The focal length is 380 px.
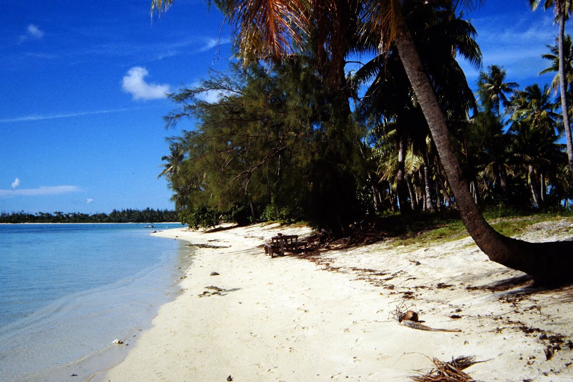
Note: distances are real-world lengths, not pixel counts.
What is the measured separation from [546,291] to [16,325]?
358 inches

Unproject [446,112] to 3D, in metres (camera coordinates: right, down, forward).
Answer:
(7.42, -3.68, 18.11)

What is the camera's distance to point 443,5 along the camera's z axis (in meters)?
14.8

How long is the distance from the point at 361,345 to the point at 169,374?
2222 mm

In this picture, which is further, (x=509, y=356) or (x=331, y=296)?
(x=331, y=296)

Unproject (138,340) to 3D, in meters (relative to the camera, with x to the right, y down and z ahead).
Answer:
(-2.25, 2.28, 5.73)

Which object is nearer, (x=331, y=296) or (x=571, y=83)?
(x=331, y=296)

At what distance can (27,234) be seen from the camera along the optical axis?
63.6m

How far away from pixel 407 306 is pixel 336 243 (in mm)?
9282

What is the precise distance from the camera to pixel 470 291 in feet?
19.4

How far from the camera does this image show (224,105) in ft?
51.5

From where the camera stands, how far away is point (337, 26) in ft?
19.6

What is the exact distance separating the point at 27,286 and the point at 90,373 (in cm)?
947

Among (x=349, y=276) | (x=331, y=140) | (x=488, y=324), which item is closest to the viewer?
(x=488, y=324)

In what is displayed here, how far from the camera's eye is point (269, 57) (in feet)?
21.9

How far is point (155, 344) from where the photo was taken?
5459mm

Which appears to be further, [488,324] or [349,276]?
[349,276]

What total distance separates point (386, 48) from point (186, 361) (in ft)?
16.9

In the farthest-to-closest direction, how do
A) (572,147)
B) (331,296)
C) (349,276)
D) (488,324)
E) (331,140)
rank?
(572,147) > (331,140) > (349,276) > (331,296) > (488,324)

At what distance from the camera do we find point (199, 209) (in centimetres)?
3855

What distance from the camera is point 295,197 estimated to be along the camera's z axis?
15.0 metres

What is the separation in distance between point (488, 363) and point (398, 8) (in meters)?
4.20

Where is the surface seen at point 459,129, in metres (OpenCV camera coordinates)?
(10.42, -3.69, 23.51)
